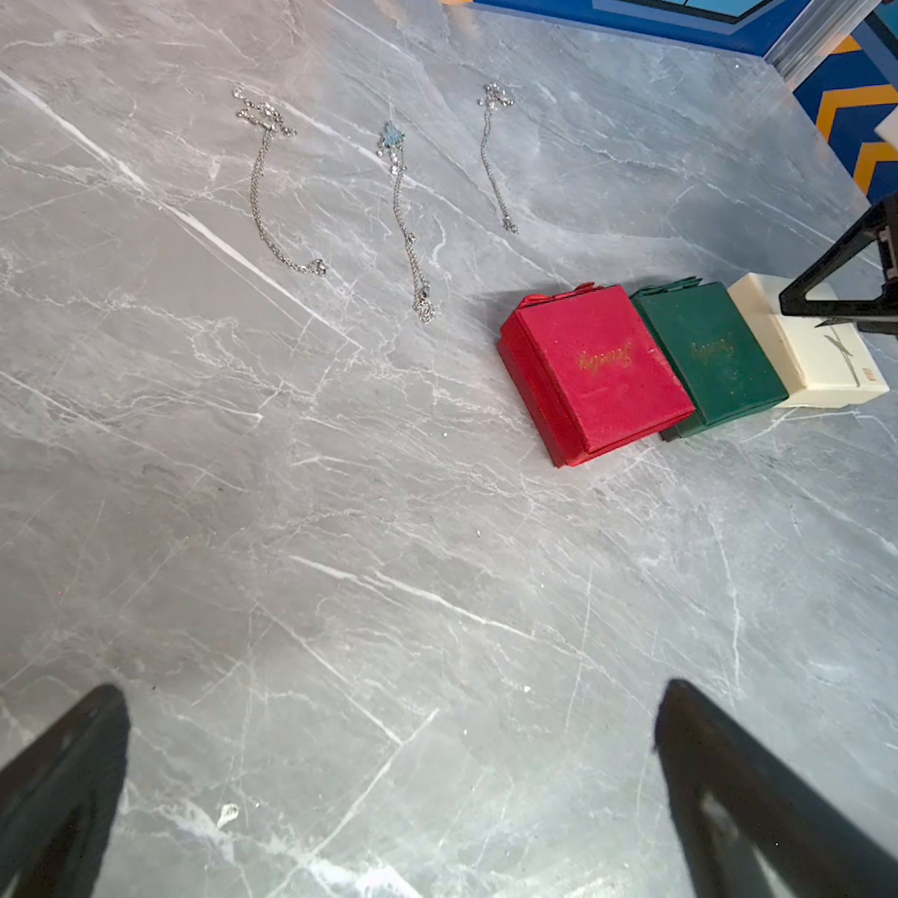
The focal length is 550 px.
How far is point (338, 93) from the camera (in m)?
0.391
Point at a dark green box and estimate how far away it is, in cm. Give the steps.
Position in the image: (691, 316)
Edges: (694, 278), (726, 421)
Size in the image = √((726 − 694)² + (421 − 278)²) = 147 px
Physical size ≈ 9.7 cm
Depth = focal length × physical size ÷ size in the image = 550 × 9.7 ÷ 147 = 36.3 cm
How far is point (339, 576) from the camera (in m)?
0.251
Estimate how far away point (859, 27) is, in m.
0.639
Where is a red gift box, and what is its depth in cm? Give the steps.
Position in the image: (593, 376)
Edges: (554, 296), (628, 443)
Size in the image = √((628 − 554)² + (443 − 296)²) = 165 px
Physical size ≈ 8.8 cm
Depth = focal length × physical size ÷ size in the image = 550 × 8.8 ÷ 165 = 29.3 cm
